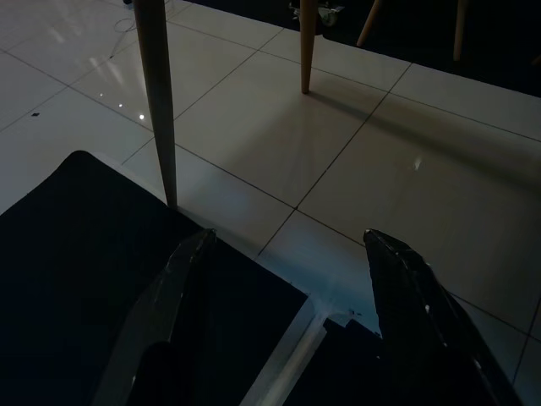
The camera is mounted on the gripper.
Could you estimate how far the point at column 492, row 320 is from the camera, in millimeters? A rough figure will do.
=> about 752 millimeters
What's the z-distance of the tabletop leg at pixel column 159, row 93 from the camera, in millimeters? A rough figure will do.
=> about 561 millimeters
What is the distance between the tabletop leg at pixel column 159, row 93 and the point at column 492, row 320, measured point to point, in millimeters? A rough figure will do.
=> about 820 millimeters
Distance of the point at column 138, row 134 from the lens, in millimeters? A rough figure will do.
=> about 1166 millimeters
How much distance separates the camera from the point at column 270, row 177, in millimeters? A rough figure will do.
=> about 1005 millimeters
Please report the distance between the lens and the point at column 526, row 198. Answer in millimeters. A rough figure will do.
=> about 883 millimeters
